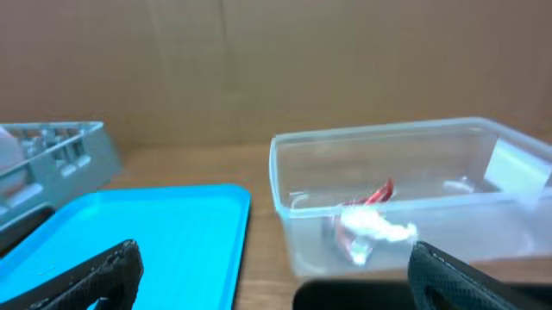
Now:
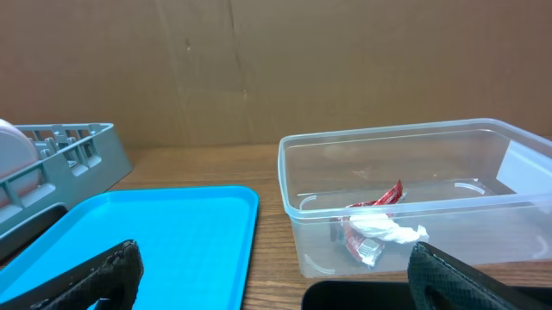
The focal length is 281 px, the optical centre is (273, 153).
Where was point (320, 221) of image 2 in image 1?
[311, 220]
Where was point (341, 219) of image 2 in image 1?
[332, 217]
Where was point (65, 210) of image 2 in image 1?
[53, 210]
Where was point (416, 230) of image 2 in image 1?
[406, 228]
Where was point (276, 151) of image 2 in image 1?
[267, 150]
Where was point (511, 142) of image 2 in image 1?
[499, 141]
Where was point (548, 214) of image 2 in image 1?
[533, 212]
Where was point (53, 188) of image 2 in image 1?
[40, 188]
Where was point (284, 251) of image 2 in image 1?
[275, 250]
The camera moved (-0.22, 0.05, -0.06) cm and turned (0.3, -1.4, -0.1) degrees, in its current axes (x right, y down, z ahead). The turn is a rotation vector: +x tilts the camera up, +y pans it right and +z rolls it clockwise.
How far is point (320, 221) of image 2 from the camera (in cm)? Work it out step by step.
Match in image 1: (311, 220)
Lens distortion: small
Corrected for the turn = (311, 220) rotated by (-0.3, 1.4, 0.1) degrees = (318, 222)
Disparity in x = 318 - 320 = -2 px, too small to triangulate
Depth ≈ 25.7 cm
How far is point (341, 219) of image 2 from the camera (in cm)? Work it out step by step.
Match in image 1: (332, 217)
Lens distortion: small
Corrected for the turn = (332, 217) rotated by (-0.3, 1.4, 0.1) degrees = (339, 219)
Disparity in x = 339 - 341 = -2 px, too small to triangulate
Depth ≈ 25.5 cm
